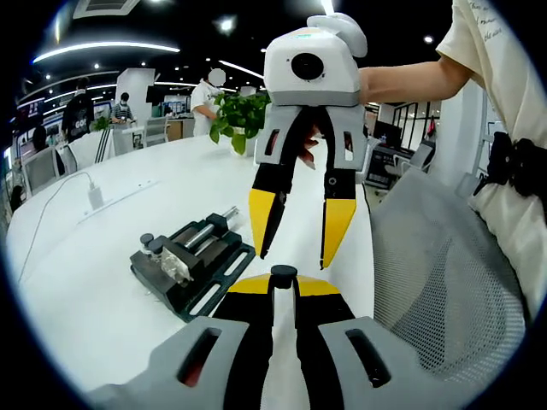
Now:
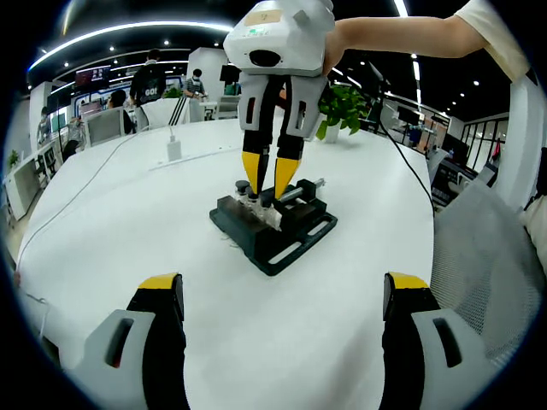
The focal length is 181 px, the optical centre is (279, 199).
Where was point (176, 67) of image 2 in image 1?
[106, 92]
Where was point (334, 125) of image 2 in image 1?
[253, 137]
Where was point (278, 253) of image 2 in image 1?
[197, 302]
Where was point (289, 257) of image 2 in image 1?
[208, 304]
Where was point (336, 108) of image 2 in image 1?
[253, 119]
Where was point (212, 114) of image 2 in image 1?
[140, 140]
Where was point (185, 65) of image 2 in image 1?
[114, 89]
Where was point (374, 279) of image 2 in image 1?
hidden
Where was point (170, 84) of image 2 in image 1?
[100, 110]
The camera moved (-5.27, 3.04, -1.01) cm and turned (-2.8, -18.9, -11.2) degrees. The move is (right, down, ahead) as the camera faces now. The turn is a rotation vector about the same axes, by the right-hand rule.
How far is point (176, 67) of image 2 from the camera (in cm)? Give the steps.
Match in image 1: (106, 92)
Lens distortion: too large to triangulate
Estimated depth ≈ 368.5 cm
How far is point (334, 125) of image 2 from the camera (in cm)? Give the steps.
Match in image 1: (253, 137)
Lens distortion: too large to triangulate
Estimated depth ≈ 70.7 cm
